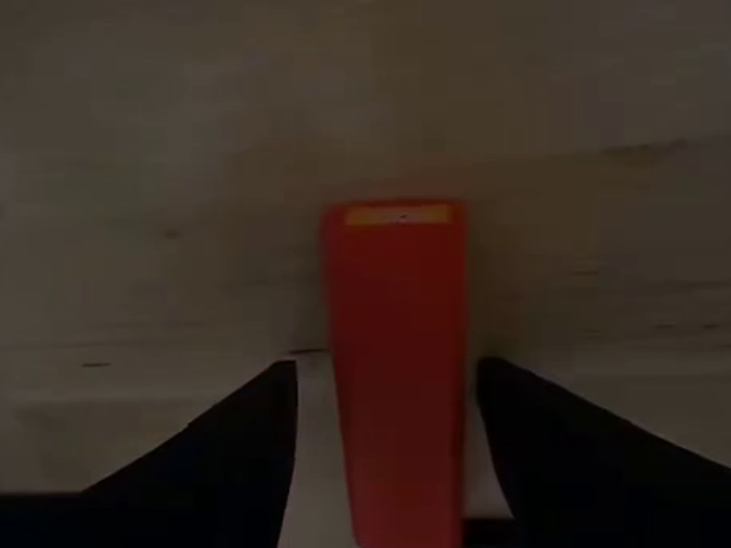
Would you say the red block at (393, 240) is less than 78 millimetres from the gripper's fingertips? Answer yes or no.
yes

